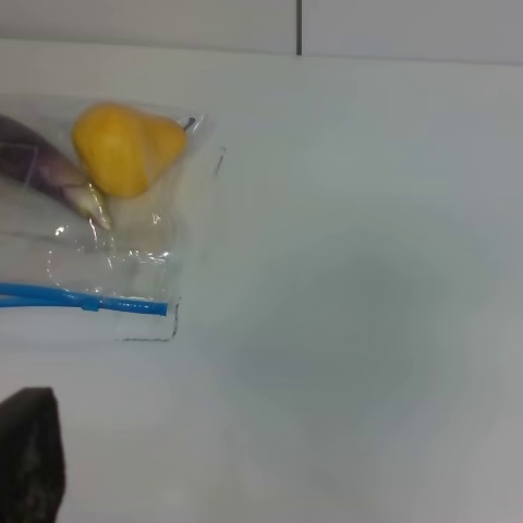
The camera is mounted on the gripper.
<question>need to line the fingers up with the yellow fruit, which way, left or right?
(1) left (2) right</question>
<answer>(1) left</answer>
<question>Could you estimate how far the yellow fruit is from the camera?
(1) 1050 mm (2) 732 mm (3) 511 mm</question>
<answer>(3) 511 mm</answer>
